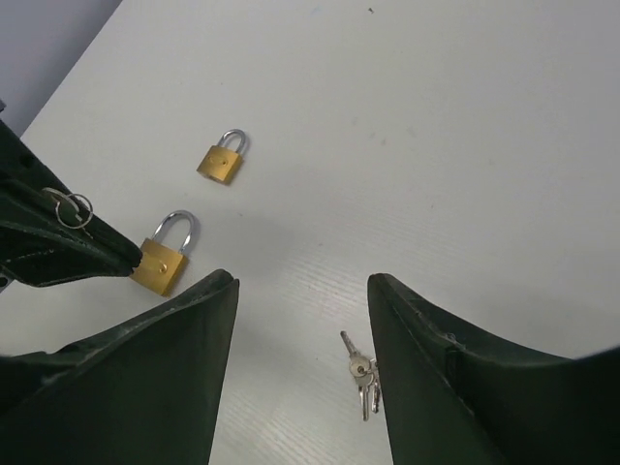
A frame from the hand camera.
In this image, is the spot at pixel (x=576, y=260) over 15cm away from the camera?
yes

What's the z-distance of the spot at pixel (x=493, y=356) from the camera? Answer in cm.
6.6cm

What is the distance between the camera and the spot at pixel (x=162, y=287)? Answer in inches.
16.6in

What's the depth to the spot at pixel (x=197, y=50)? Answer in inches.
23.2in

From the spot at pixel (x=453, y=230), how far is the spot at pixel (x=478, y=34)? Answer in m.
0.244m

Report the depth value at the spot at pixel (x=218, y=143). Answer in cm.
49.0cm

